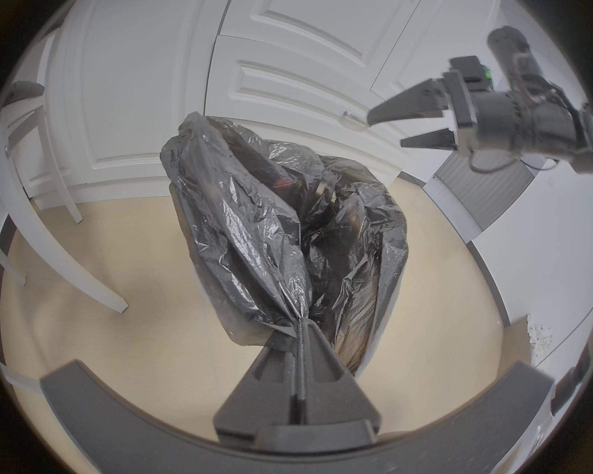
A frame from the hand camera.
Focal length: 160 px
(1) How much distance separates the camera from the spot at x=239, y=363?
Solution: 10.3in
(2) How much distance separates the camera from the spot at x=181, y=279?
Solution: 12.5in
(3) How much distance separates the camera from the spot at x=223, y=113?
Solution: 11.6in
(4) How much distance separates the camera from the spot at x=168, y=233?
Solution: 14.4in
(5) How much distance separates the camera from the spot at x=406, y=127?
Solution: 17.3in
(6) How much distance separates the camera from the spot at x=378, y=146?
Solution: 19.4in
